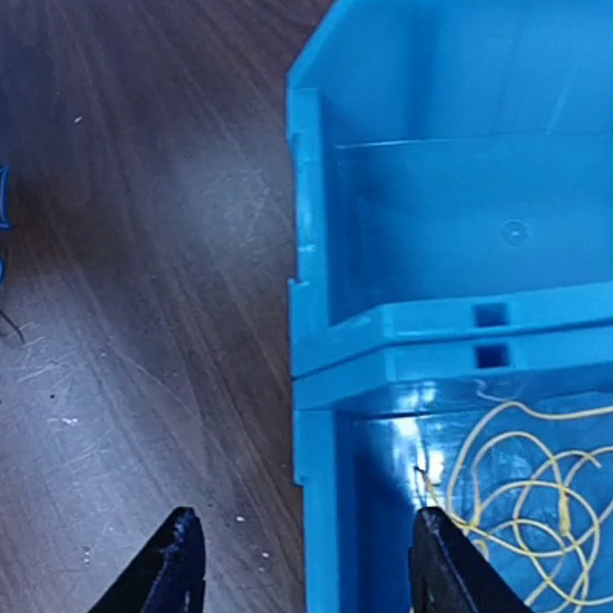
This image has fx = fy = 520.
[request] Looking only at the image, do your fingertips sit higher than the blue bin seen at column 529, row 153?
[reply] no
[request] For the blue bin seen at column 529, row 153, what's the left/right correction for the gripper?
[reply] right: 131 mm
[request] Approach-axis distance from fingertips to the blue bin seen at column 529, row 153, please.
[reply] 218 mm
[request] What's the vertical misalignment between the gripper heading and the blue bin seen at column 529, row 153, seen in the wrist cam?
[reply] up: 30 mm
